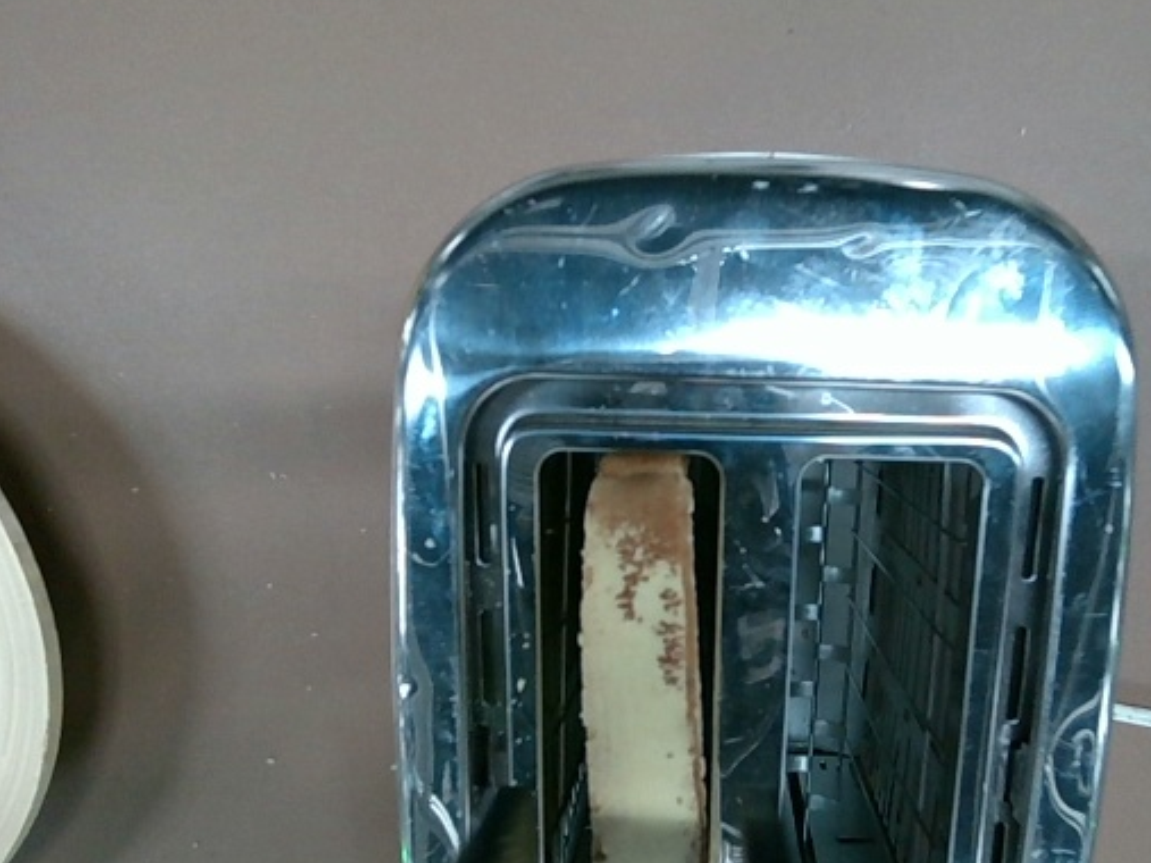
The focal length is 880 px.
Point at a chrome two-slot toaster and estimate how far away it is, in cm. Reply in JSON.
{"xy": [879, 355], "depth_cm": 16.5}
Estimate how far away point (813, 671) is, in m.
0.286
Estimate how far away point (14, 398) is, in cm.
35.5
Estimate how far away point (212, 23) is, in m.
0.326
